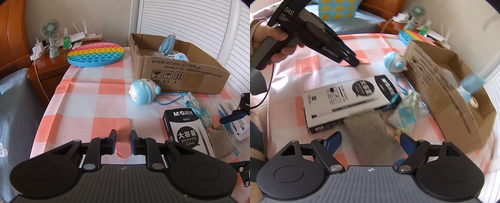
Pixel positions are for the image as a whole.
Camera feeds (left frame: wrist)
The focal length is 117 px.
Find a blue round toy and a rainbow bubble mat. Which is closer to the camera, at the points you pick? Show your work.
Blue round toy: at (143, 92), depth ≈ 18.7 cm
Rainbow bubble mat: at (96, 54), depth ≈ 34.0 cm
Depths: 18.7 < 34.0
Closer to the camera: blue round toy
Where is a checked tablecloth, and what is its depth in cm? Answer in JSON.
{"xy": [97, 100], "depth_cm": 21.8}
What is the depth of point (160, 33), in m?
0.661
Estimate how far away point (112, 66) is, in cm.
31.4
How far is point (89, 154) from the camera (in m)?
0.075
